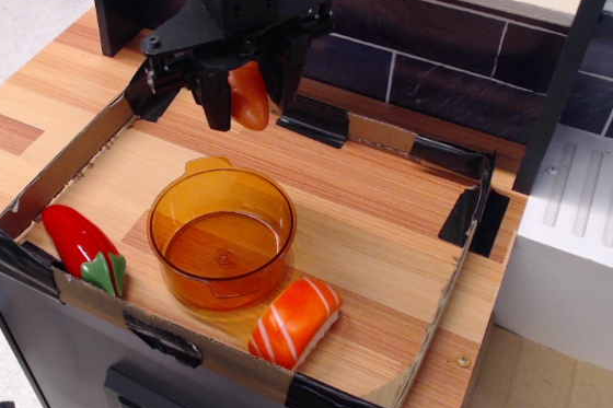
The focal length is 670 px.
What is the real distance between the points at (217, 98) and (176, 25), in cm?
4.2
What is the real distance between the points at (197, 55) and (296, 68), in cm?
5.6
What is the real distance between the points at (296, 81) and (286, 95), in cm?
1.1
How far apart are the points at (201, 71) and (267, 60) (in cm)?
5.6
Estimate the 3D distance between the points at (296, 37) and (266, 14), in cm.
2.7
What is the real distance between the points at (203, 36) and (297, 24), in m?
0.05
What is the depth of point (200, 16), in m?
0.32
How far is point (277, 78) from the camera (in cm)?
35.8
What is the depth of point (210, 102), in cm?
33.5
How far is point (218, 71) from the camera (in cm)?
32.2
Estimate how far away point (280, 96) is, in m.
0.36
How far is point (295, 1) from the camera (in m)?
0.33
